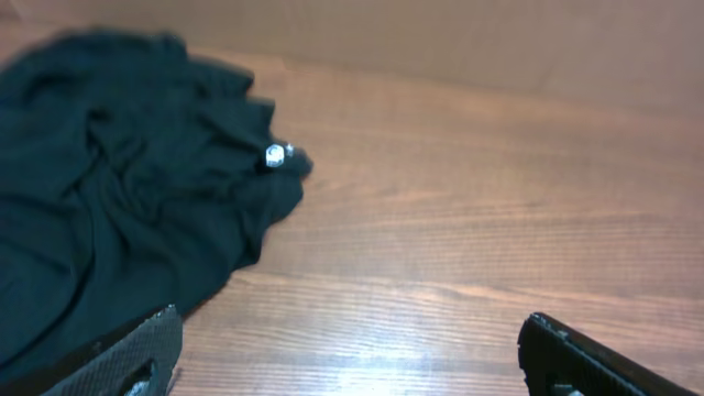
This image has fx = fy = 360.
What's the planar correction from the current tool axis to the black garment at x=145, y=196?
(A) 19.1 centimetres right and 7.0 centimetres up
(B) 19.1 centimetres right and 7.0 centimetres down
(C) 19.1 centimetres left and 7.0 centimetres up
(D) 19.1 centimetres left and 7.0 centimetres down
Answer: D
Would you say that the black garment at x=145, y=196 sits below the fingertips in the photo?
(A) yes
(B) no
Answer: B
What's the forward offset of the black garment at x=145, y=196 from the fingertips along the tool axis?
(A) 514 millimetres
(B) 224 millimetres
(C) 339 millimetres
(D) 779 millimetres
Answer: B
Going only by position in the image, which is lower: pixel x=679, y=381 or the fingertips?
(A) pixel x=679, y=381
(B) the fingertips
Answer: A
